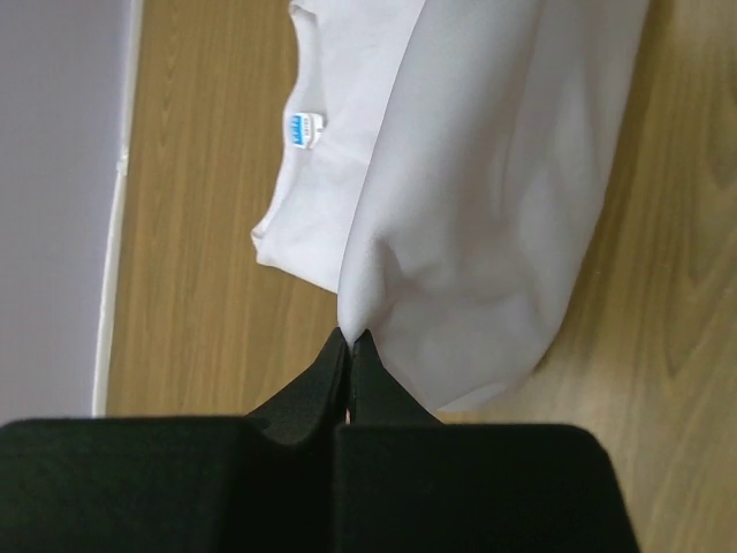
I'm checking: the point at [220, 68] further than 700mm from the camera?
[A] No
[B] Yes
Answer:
A
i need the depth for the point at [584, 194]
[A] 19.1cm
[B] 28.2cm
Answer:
A
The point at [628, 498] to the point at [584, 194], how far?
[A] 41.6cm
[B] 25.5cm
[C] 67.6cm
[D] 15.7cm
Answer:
D
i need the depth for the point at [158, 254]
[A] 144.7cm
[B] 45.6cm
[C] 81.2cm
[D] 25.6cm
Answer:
B
